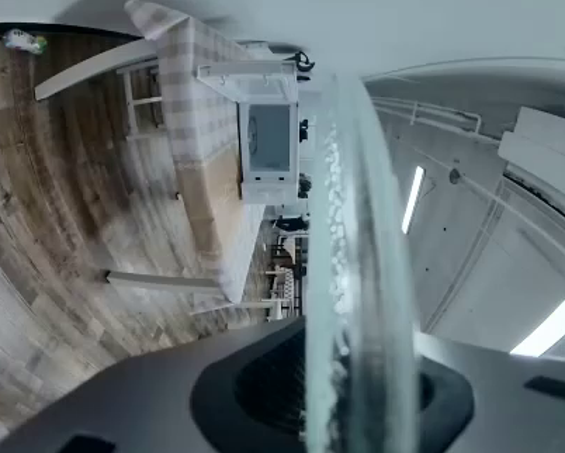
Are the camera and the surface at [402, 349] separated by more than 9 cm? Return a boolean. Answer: False
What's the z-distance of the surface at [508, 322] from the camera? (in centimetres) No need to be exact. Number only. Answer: 154
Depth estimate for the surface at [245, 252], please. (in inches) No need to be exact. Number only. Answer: 40
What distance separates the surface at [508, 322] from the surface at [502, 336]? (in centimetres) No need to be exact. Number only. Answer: 22
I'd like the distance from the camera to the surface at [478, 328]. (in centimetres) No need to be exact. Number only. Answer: 202
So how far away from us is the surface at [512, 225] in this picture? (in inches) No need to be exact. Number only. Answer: 63
